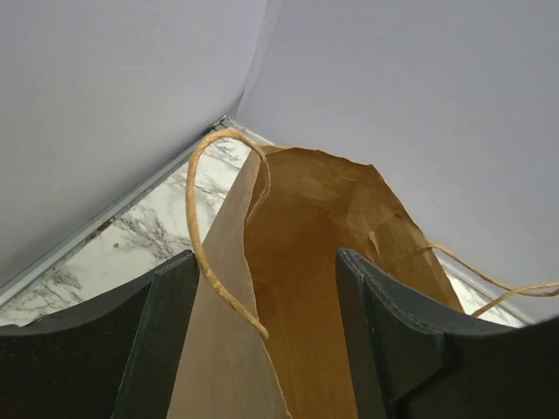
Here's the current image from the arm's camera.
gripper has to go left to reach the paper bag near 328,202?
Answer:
nope
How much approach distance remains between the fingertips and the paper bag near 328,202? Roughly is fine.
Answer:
15cm
